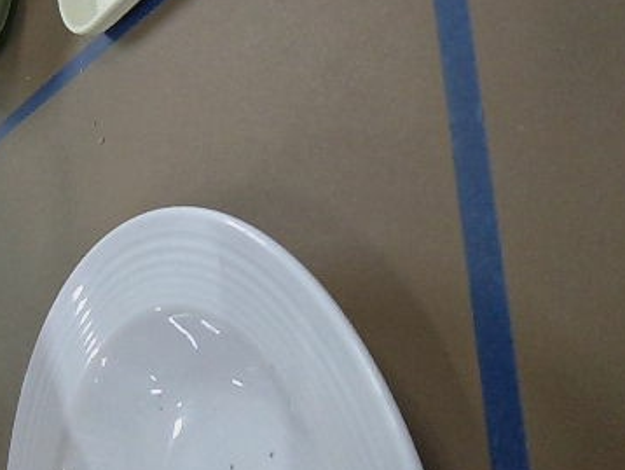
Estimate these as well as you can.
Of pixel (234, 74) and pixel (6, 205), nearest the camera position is pixel (234, 74).
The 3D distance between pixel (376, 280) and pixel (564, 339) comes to 5.6 cm.
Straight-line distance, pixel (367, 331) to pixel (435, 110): 6.1 cm.
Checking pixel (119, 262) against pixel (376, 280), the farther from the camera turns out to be pixel (119, 262).
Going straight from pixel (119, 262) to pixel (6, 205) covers 20.8 cm.
